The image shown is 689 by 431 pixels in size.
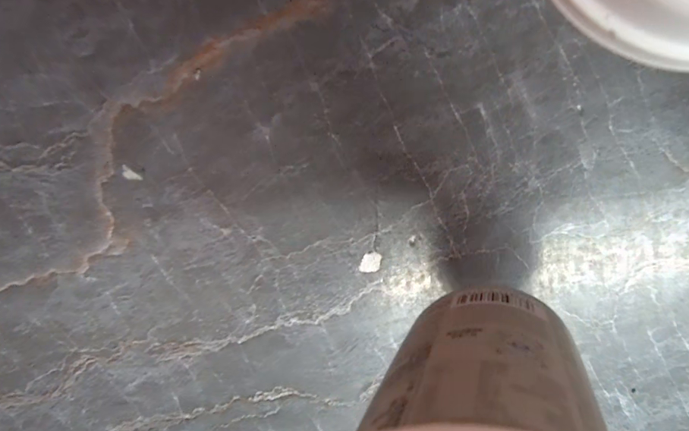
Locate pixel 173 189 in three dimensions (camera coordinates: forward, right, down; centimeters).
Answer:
(18.4, -5.2, -0.7)

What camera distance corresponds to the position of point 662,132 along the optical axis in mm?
138

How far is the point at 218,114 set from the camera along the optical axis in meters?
0.173

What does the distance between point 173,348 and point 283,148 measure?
0.274 feet

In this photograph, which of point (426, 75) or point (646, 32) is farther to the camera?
point (426, 75)

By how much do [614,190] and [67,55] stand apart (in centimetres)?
17.0

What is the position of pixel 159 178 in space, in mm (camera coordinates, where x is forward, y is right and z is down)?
(184, -56, -11)

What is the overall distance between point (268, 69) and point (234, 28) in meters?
0.014

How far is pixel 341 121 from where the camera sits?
0.163 m

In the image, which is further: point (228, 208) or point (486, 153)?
point (228, 208)

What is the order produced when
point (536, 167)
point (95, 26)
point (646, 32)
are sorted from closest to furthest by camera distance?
point (646, 32) < point (536, 167) < point (95, 26)

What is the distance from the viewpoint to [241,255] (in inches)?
7.30

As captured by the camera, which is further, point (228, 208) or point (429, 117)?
point (228, 208)

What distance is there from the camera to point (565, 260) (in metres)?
0.157

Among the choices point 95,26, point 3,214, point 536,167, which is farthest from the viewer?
point 3,214

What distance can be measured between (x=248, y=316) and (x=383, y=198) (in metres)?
0.064

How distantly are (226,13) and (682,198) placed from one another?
5.81 inches

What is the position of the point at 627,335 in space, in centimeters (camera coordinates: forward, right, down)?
(15.9, 9.8, 3.9)

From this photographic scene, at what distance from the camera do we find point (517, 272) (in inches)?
6.42

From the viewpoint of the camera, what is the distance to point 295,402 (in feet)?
0.652

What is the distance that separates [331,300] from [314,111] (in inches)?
2.38

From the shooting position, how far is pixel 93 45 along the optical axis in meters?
0.176

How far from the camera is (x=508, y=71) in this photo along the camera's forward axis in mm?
146
